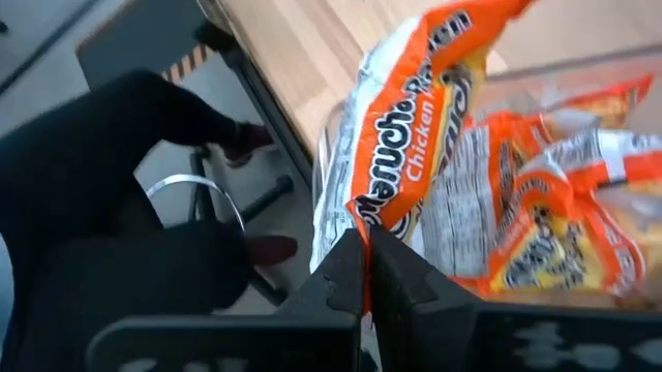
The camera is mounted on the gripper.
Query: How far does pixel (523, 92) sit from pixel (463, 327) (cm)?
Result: Looks like 30.6 cm.
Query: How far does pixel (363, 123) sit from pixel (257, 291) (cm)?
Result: Looks like 112.6 cm.
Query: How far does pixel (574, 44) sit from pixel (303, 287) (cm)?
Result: Looks like 32.8 cm.
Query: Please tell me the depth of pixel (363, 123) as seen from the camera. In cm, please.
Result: It's roughly 11.8 cm from the lens.
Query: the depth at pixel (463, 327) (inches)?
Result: It's 1.7 in away.
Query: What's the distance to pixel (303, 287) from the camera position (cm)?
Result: I'd say 6.6 cm.
